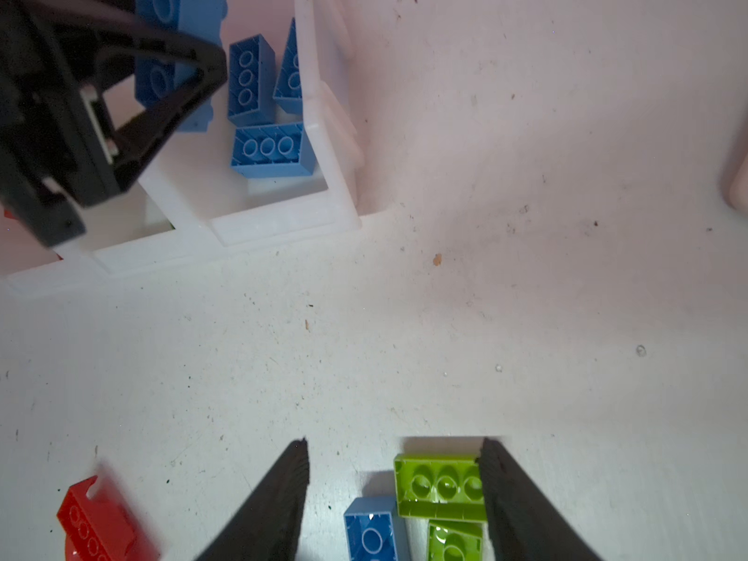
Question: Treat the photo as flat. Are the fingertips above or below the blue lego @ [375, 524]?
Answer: Above

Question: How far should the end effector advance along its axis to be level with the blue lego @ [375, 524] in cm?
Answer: 4.6 centimetres

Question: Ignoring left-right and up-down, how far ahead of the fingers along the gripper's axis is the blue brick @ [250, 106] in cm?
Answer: 22.4 centimetres

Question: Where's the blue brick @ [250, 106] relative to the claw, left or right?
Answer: Left

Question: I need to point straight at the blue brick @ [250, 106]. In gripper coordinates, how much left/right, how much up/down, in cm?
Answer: Left 10.9 centimetres, then up 8.9 centimetres

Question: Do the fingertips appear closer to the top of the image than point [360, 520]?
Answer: Yes

